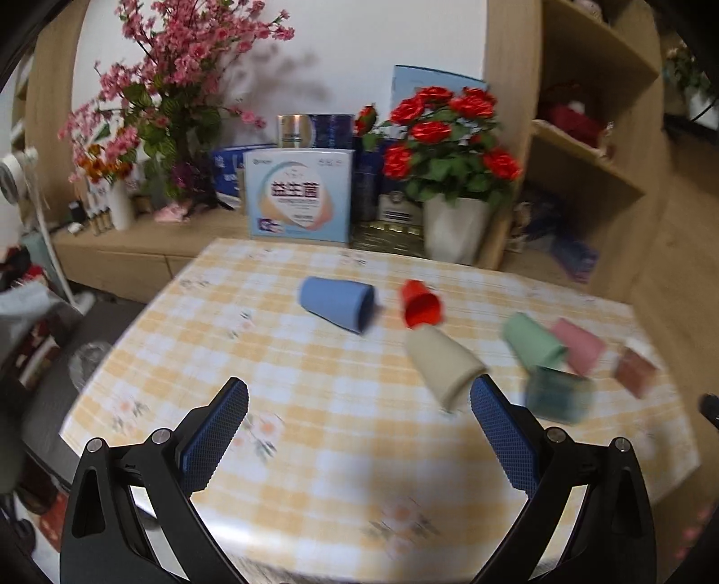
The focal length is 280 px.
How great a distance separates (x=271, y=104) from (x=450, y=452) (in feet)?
3.40

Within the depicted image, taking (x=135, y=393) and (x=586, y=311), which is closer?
(x=135, y=393)

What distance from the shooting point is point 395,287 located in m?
0.52

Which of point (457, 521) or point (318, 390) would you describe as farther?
point (318, 390)

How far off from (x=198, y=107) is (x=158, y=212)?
0.44 meters

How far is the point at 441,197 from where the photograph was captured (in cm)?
53.0

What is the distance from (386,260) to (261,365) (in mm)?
357

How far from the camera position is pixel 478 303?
49.6cm

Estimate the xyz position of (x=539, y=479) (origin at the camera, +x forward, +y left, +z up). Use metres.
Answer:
(0.055, -0.053, -0.053)

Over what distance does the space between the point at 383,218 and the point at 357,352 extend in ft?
1.87

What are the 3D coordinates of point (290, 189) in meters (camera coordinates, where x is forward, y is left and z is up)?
(0.632, 0.167, 0.269)

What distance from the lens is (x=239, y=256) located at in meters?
0.57

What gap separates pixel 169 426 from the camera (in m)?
0.25

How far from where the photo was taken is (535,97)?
1.127 ft

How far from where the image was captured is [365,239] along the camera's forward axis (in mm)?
730

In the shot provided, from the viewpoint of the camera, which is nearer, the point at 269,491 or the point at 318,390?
the point at 269,491

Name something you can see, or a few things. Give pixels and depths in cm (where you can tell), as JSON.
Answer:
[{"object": "blue cup", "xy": [337, 303], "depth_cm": 38.1}, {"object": "pink blossom plant", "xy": [180, 90]}]

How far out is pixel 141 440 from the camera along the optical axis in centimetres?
22.3
